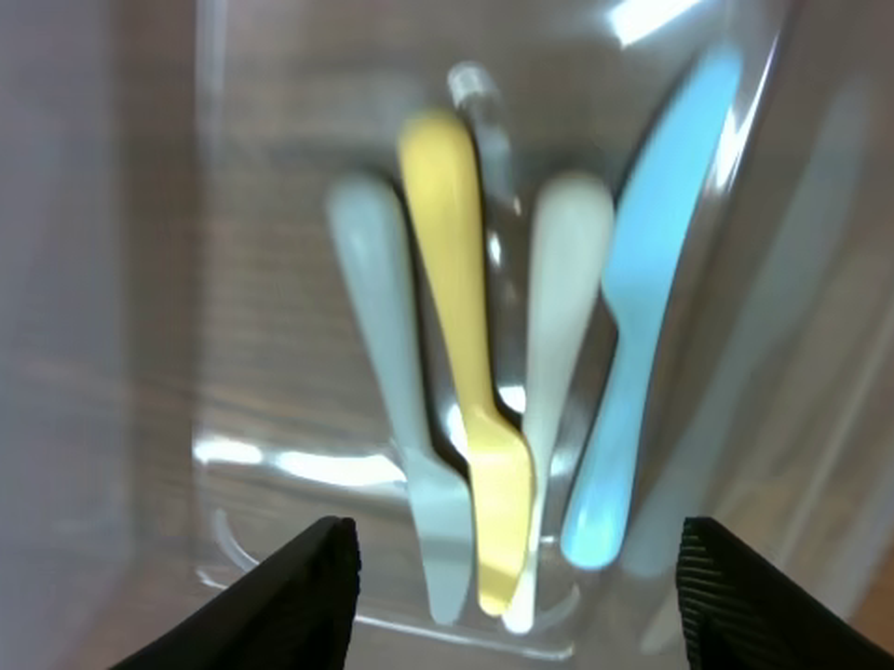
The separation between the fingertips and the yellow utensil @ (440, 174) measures 106 millimeters.
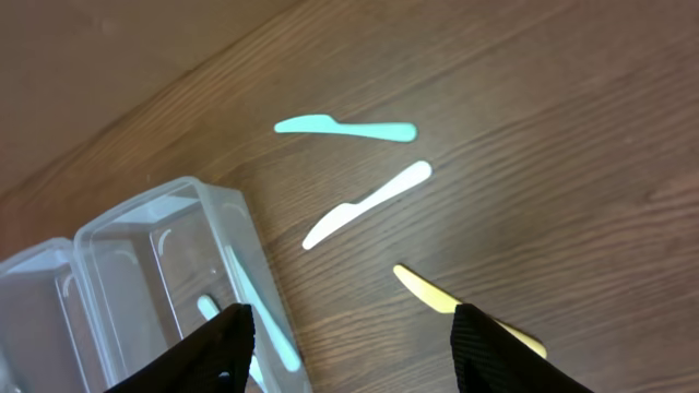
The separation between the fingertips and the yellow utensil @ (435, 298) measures 321 millimeters.
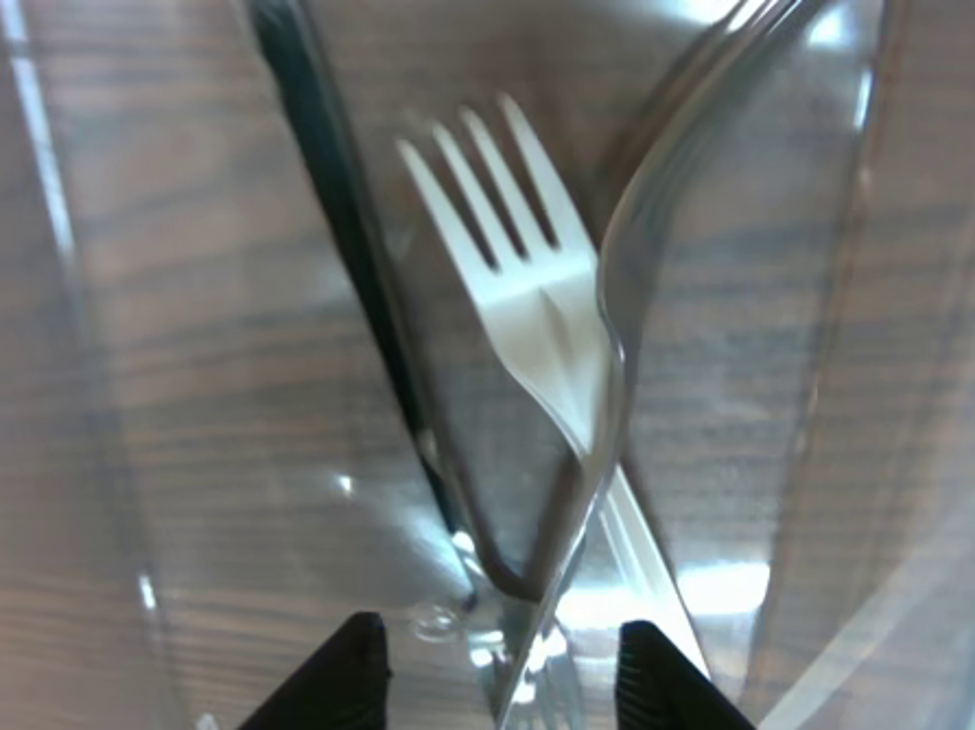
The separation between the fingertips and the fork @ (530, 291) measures 75 millimeters.
